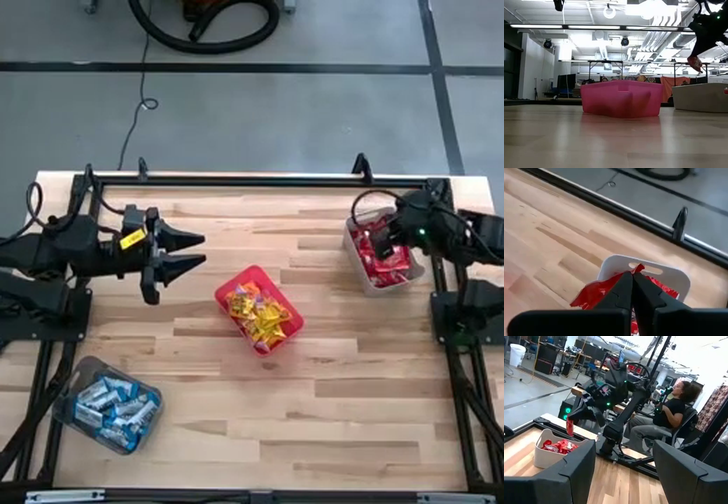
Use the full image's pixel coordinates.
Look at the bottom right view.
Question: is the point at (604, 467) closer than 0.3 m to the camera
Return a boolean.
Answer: false

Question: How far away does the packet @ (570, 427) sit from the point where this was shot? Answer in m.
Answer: 0.501

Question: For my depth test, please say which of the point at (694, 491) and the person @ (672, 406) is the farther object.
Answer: person @ (672, 406)

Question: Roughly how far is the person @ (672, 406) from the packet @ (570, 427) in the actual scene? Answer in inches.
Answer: 67.9

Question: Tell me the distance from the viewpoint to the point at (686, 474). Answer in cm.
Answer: 6.8

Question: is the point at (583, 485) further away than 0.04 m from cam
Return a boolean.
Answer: true

